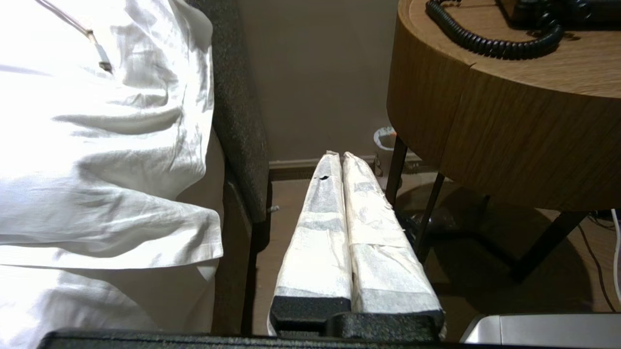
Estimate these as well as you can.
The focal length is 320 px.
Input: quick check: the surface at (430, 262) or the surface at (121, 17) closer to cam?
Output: The surface at (121, 17).
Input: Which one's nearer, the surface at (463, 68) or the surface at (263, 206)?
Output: The surface at (463, 68).
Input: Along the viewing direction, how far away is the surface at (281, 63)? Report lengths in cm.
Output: 75.0 centimetres.
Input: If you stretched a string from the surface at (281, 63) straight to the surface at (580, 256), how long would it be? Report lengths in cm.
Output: 89.9 centimetres.
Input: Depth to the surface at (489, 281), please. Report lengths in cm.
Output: 77.1 centimetres.
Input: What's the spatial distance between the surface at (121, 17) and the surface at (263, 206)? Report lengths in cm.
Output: 51.6 centimetres.
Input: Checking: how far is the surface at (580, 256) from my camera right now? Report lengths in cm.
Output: 79.4 centimetres.
